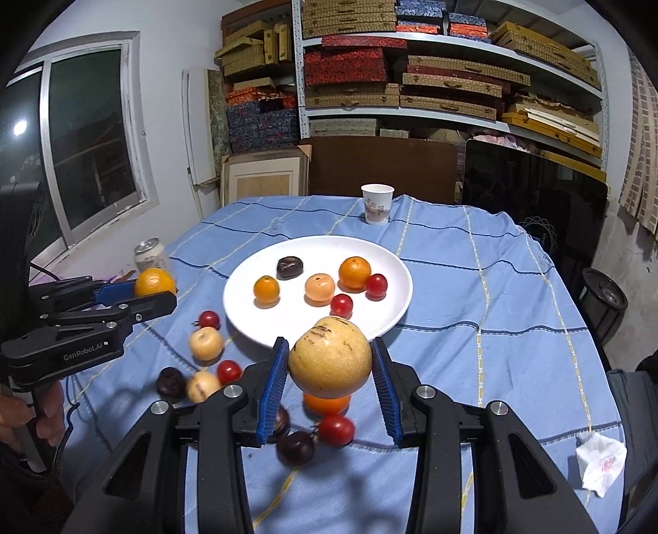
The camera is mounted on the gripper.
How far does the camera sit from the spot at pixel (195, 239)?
54.2 cm
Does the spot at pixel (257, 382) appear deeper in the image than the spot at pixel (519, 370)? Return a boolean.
False
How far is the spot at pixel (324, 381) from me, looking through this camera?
10.1 cm
